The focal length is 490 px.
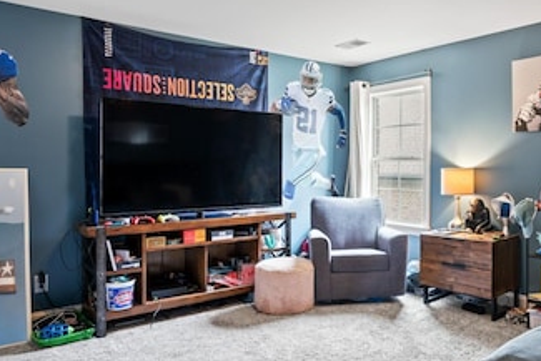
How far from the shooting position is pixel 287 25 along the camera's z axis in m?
4.08

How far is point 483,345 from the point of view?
3109 millimetres

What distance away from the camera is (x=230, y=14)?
387 cm

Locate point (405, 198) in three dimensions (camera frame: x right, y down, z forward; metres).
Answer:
(1.44, 0.19, 5.02)

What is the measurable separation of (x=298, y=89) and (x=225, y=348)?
111 inches

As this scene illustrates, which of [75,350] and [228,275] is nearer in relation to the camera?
[75,350]

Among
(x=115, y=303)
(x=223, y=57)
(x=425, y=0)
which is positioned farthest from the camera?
(x=223, y=57)

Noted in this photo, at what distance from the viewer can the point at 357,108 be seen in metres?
5.29

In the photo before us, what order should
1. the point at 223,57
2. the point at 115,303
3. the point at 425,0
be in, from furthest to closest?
the point at 223,57 > the point at 115,303 > the point at 425,0

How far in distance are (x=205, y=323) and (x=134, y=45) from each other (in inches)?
92.3

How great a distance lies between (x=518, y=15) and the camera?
3.44m

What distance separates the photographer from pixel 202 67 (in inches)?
184

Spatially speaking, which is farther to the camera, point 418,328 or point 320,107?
point 320,107

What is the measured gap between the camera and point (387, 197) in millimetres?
5242

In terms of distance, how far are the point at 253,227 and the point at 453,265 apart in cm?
177

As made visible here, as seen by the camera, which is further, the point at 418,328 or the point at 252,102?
the point at 252,102

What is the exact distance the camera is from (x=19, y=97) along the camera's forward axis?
3.97 meters

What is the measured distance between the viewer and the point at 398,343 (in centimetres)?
324

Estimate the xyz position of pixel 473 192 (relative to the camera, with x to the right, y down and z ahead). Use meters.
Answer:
(1.78, 0.11, 4.04)

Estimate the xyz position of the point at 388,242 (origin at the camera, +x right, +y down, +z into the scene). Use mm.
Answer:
(1061, 546, 4260)

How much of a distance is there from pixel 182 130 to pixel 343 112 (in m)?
2.05

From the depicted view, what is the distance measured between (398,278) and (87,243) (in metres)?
2.52

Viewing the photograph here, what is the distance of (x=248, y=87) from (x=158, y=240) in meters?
1.73
